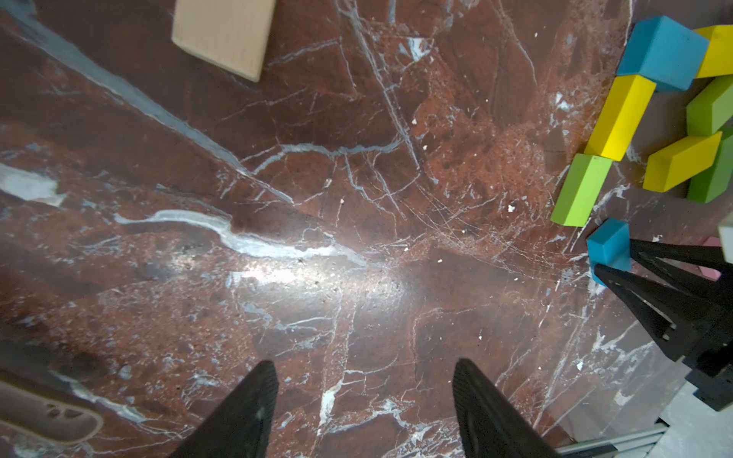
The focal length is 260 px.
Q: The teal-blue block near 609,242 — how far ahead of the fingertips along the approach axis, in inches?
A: 5.2 in in the pointing direction.
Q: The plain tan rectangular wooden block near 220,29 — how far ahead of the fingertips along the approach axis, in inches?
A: 2.0 in in the pointing direction.
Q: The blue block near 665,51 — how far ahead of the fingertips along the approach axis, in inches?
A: 5.3 in in the pointing direction.
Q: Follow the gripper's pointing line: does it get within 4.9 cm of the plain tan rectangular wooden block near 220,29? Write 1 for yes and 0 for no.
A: 0
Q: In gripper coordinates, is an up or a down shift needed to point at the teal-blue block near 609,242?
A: To aim directly at the teal-blue block near 609,242, the end effector must shift, in its own frame, down.
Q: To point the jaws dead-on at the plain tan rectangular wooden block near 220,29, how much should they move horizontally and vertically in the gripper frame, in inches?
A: Go 2.1 in to the left and 4.2 in up.
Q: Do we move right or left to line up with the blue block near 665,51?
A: From what I can see, right.
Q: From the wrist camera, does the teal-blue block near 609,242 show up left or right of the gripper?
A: Should be right.
